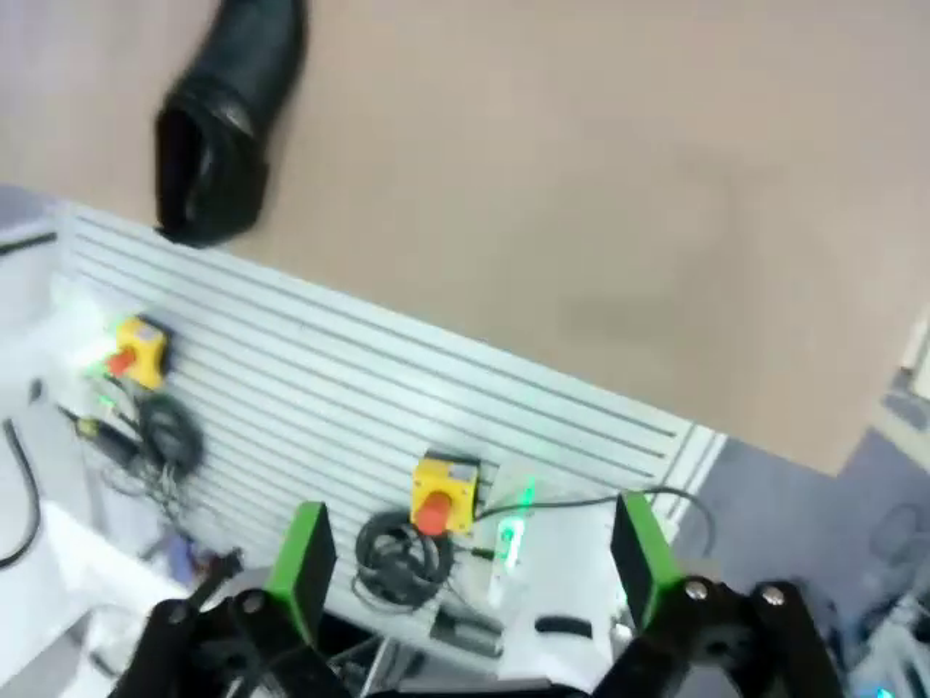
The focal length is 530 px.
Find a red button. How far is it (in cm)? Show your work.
Position in the image: (433, 512)
Edge pixels: (428, 533), (438, 492)
Span in pixels = sqrt((438 - 428)^2 + (533 - 492)^2) = 42 px
Actual span: about 5.0 cm
Distance = focal length * actual span / span in pixels = 530 * 5.0 / 42 = 63.1 cm
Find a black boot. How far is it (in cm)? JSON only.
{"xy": [218, 115], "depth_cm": 34.1}
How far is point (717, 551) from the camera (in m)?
1.454
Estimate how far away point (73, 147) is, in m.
0.475
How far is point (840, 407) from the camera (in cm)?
39.0
